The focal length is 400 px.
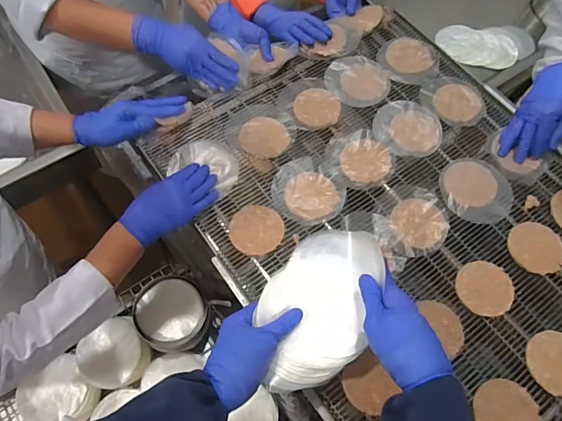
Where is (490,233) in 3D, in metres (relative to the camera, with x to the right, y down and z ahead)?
(0.345, 0.038, 0.674)

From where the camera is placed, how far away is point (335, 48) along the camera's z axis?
0.820 metres

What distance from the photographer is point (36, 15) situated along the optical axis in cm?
69.3

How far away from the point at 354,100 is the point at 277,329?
1.593 feet

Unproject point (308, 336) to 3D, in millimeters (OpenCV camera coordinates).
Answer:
(31, 147, 462)

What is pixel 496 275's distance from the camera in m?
0.630

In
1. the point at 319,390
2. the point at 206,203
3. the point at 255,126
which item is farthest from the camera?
the point at 255,126

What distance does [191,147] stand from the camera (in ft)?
2.287

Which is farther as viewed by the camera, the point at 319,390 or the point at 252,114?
the point at 252,114

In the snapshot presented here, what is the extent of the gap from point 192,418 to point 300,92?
59.2cm

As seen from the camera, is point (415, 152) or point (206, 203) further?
point (415, 152)

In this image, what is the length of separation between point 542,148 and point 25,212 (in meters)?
1.618

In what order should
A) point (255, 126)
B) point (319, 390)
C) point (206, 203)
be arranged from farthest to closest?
point (255, 126)
point (206, 203)
point (319, 390)

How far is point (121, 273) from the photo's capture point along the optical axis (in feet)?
1.897

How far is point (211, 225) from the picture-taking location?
0.664 metres

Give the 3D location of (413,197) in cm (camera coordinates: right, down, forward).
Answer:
(22.3, -2.0, 68.8)

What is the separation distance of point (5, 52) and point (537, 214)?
1.283m

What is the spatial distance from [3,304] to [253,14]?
2.430 ft

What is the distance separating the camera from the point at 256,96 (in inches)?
30.44

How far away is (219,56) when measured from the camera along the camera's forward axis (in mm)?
740

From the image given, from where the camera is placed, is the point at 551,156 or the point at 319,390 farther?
the point at 551,156

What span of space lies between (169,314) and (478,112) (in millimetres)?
717

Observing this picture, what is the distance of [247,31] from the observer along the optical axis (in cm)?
81.3
